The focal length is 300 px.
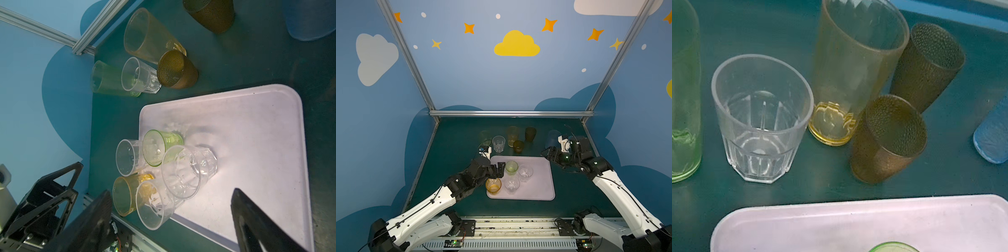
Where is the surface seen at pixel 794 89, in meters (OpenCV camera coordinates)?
(-0.041, -0.028, 0.301)

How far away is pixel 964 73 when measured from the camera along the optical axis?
0.544 meters

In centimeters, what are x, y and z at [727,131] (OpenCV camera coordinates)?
(-9.3, 0.7, 26.9)

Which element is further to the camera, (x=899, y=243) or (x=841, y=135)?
(x=841, y=135)

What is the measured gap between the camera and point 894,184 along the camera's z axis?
36.4cm

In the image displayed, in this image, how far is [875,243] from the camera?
310mm

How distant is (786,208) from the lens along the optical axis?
0.299 meters

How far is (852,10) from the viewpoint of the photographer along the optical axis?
0.306 m

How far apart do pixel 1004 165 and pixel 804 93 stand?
0.334 metres

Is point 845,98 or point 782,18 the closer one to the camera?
point 845,98

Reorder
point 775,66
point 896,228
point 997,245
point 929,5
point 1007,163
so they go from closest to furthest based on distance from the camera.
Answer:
point 775,66
point 896,228
point 997,245
point 1007,163
point 929,5

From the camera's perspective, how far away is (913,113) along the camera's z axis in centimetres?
33.3

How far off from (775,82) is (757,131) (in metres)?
0.068

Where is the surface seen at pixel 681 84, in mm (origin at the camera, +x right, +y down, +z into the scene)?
(-102, -22, 219)

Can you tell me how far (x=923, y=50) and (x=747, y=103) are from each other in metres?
0.223

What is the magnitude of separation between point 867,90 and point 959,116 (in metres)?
0.235

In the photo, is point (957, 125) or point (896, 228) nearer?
point (896, 228)

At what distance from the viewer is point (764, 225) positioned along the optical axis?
0.290 m

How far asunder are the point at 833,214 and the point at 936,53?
22.8 centimetres

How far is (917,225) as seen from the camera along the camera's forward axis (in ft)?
1.106

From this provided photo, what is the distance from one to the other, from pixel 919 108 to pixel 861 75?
0.156 metres

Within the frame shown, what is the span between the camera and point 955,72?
365mm

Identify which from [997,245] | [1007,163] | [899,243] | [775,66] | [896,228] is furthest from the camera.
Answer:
[1007,163]
